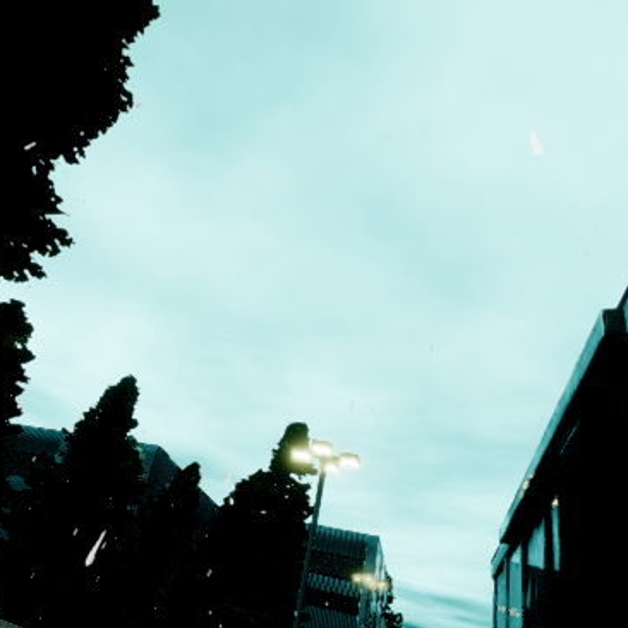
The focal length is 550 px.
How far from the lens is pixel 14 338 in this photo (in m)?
29.3

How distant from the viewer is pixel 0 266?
10.0m

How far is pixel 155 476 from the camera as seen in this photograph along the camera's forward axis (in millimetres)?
41321

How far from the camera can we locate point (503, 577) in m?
7.89

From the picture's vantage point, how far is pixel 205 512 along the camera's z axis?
5155cm

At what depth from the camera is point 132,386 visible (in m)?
32.5

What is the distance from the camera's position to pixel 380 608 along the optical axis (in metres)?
60.5

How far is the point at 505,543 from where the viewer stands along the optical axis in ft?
23.1

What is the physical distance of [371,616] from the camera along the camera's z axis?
51.0m
